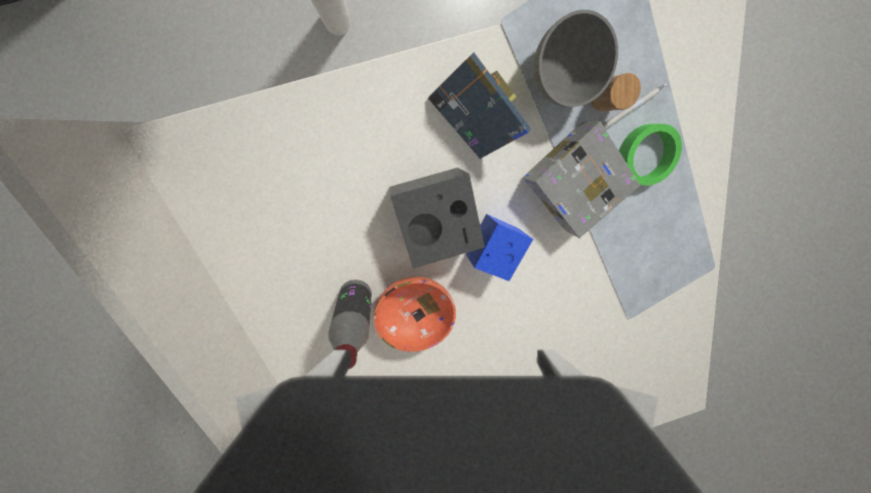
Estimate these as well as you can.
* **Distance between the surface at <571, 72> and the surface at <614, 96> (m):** 0.072 m
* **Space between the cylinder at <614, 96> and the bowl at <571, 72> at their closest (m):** 0.012 m
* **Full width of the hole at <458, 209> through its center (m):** 0.026 m
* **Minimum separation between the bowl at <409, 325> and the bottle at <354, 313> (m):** 0.006 m
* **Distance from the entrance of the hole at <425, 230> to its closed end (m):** 0.021 m
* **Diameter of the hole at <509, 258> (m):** 0.018 m
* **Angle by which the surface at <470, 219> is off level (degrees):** 1°
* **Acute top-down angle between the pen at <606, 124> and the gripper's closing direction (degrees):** 33°
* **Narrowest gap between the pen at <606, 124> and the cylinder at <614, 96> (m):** 0.013 m
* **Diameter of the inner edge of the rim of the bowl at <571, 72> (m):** 0.104 m
